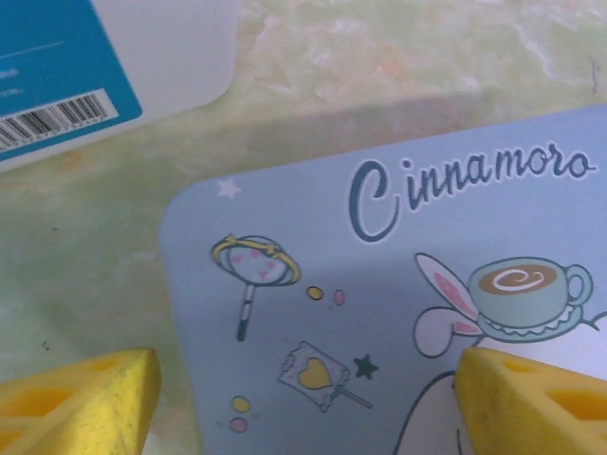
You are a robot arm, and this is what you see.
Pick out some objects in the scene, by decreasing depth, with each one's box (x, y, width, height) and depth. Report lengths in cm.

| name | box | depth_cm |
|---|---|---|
| white plastic container | [0, 0, 239, 172] | 12.4 |
| light blue mouse pad | [160, 105, 447, 350] | 9.8 |

